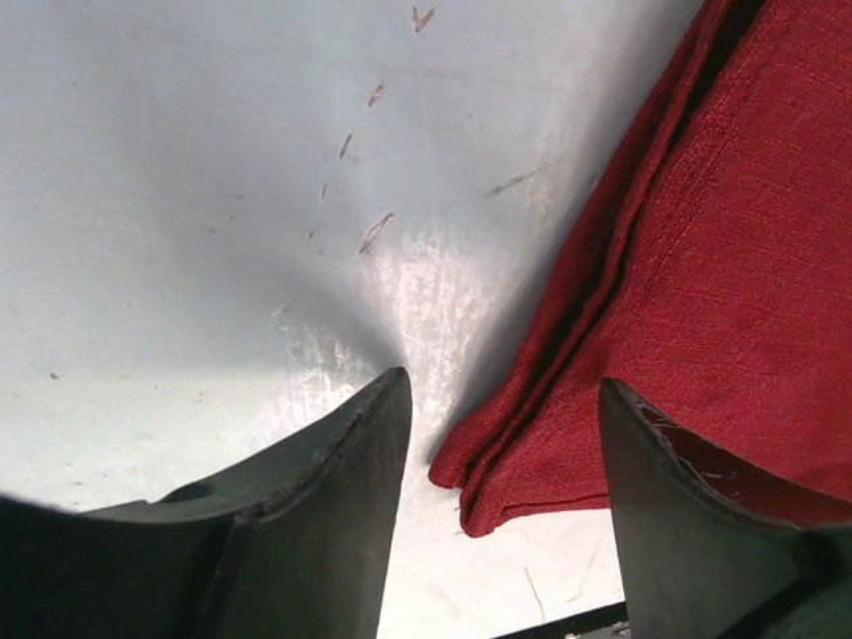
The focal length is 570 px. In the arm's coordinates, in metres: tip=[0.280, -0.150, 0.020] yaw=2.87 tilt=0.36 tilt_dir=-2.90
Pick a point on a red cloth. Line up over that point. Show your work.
Red cloth: at (811, 276)
Where the gripper would land: (486, 359)
Error right in the image ≈ 0.101 m
Error up in the image ≈ 0.009 m
Image right, in the arm's axes = (cos(yaw), sin(yaw)) = (cos(2.87), sin(2.87)) = (-0.963, 0.268)
Image up, in the arm's axes = (-sin(yaw), cos(yaw)) = (-0.268, -0.963)
Move = error right × image right + error up × image up = 0.101 × (-0.963, 0.268) + 0.009 × (-0.268, -0.963) = (-0.100, 0.018) m
Goal = tip + move = (0.280, -0.150) + (-0.100, 0.018) = (0.180, -0.132) m
Distance to move = √((-0.100)² + 0.018²) = 0.102 m
Lined up to begin with (within 0.02 m)? 0.102 ≥ 0.02, so no
